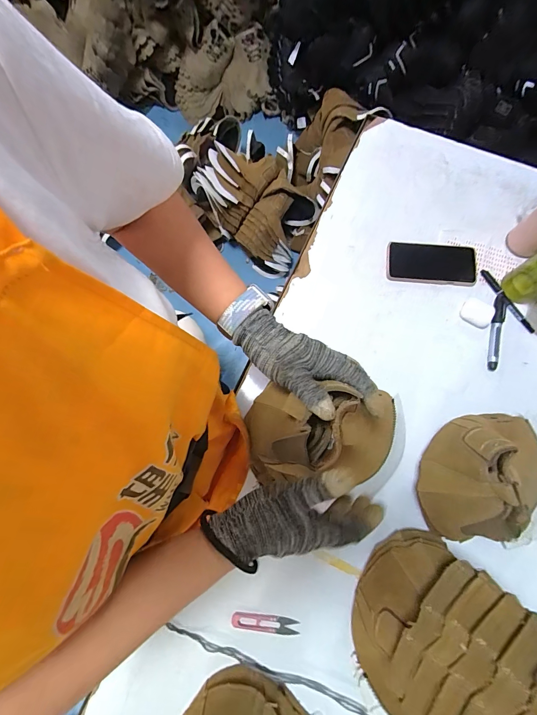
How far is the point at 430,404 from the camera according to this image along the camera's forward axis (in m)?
0.570

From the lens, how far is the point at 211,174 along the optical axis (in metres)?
1.282

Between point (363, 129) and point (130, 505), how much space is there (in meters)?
0.835

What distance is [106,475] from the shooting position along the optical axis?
0.212 metres

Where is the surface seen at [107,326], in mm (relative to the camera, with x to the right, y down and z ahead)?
(-97, -19, 194)

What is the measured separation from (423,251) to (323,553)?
582 millimetres

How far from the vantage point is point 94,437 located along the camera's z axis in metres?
0.197

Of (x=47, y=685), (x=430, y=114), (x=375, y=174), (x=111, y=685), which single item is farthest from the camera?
(x=430, y=114)

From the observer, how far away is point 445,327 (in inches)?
23.83

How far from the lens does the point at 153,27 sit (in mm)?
1560

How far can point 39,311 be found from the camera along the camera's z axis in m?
0.161

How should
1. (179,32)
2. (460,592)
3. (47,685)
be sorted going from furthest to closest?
(179,32), (460,592), (47,685)

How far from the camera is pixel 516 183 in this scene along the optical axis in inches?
26.72

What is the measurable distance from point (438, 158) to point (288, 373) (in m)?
0.671

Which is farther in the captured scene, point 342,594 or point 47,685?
point 342,594

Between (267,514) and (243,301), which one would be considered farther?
(243,301)

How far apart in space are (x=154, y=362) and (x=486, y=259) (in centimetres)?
67.2

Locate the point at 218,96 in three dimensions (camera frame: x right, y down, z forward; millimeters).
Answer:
(-273, -1416, 1755)

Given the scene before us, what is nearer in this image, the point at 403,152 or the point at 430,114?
the point at 403,152

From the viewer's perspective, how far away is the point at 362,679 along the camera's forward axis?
454 mm

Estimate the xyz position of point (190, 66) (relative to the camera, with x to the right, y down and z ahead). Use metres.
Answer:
(-0.413, -1.536, 1.711)

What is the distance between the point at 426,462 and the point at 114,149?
0.513m

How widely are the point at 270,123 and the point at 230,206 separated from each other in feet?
2.771
